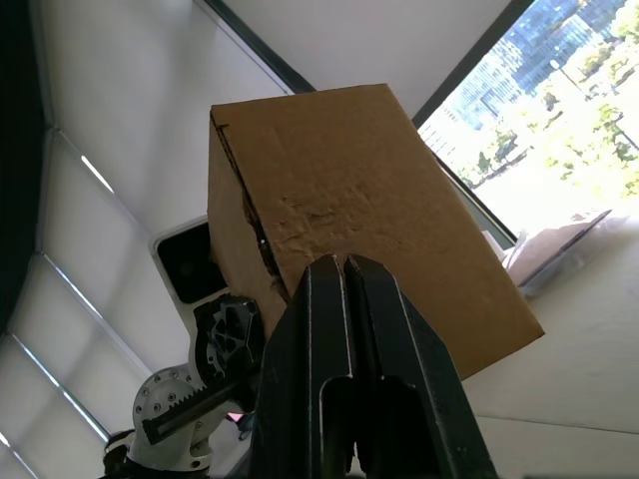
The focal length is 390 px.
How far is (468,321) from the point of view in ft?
0.365

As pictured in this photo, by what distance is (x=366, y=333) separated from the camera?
7.0 cm

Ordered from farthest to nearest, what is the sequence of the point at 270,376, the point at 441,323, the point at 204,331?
the point at 204,331 → the point at 441,323 → the point at 270,376

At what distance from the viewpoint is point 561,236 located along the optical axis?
21.42 inches

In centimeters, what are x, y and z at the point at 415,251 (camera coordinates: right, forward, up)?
(2.9, 11.8, -0.4)

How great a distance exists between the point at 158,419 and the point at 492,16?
97.6cm

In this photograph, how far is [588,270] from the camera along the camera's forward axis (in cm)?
45.1

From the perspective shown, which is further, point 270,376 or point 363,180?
point 363,180

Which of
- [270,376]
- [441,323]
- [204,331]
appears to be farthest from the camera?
[204,331]

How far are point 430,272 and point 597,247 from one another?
19.68 inches

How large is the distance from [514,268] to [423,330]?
0.551m

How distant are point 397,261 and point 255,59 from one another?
1.146 metres

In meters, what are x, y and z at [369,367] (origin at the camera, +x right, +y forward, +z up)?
(0.009, 0.065, -0.022)

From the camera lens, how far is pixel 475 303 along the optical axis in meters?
0.114

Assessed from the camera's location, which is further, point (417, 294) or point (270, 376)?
point (417, 294)

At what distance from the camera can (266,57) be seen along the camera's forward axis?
1.099 m

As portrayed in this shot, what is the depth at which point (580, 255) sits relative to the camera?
508mm

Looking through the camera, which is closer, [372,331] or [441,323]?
[372,331]

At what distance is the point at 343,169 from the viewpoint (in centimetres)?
12.5

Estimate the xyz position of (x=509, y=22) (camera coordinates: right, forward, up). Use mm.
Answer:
(418, 839, 470)

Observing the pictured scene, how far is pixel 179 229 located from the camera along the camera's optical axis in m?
0.224

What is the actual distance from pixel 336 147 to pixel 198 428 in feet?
0.747

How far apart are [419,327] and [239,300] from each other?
0.116 metres
